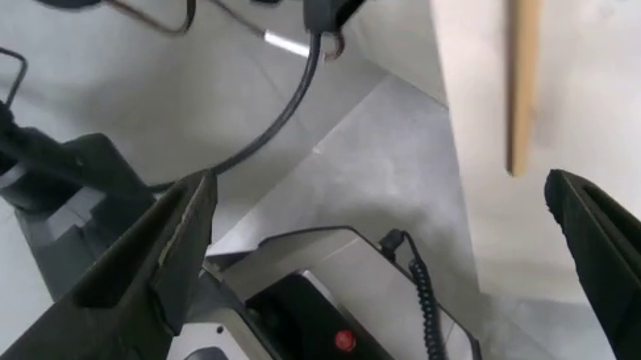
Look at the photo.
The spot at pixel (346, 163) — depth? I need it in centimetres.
Approximately 100.0 centimetres.
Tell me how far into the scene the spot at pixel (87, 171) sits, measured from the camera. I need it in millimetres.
Looks like 594 millimetres.
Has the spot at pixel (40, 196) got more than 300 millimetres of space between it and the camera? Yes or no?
Yes.
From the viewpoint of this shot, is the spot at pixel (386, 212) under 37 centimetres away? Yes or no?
No.
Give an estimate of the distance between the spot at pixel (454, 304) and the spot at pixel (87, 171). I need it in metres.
About 0.625 metres apart.
